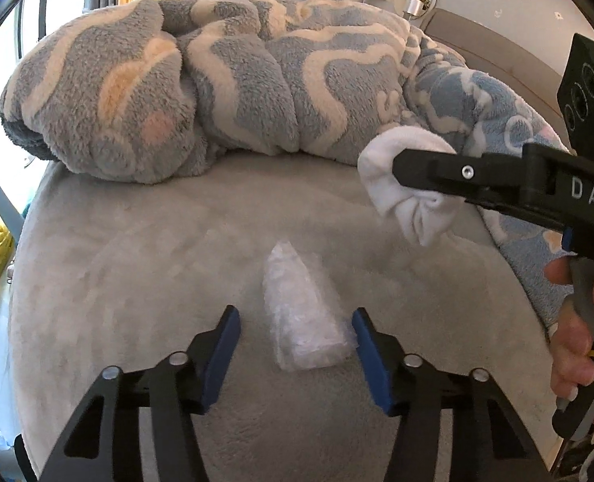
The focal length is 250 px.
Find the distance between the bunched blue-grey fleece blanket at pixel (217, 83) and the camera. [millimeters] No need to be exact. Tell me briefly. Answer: 140 mm or so.
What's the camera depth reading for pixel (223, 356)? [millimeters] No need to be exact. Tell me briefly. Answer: 84 mm, roughly.
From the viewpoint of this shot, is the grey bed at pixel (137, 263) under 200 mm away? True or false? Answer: true
